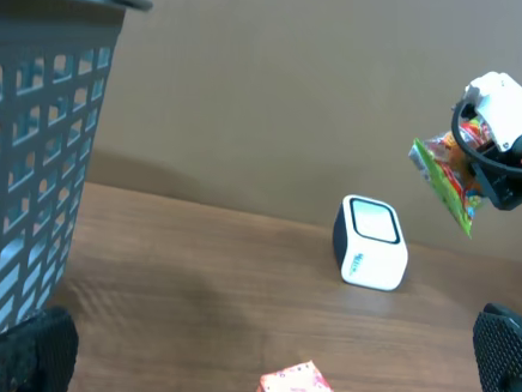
Still short of the colourful candy bag at (437, 156) after the jaws advance 10 cm straight ahead?
Yes.
For the next grasp on the colourful candy bag at (437, 156), shift left or shift right?
right
